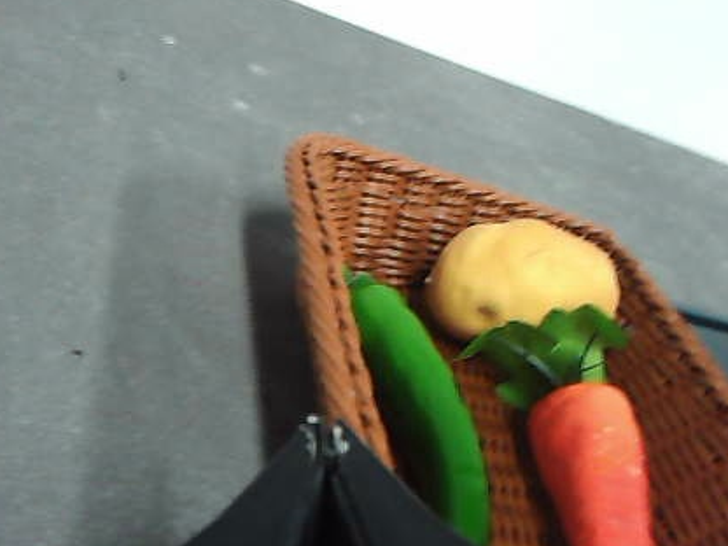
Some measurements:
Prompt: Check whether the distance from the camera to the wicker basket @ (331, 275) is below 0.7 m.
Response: yes

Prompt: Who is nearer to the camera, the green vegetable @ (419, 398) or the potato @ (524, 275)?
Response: the green vegetable

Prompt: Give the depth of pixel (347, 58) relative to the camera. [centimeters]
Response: approximately 68.2 cm

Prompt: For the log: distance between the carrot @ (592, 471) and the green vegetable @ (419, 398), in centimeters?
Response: approximately 6.7 cm

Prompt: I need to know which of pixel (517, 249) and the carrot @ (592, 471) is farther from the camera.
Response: pixel (517, 249)

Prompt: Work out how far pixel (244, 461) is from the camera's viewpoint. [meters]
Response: approximately 0.281 m

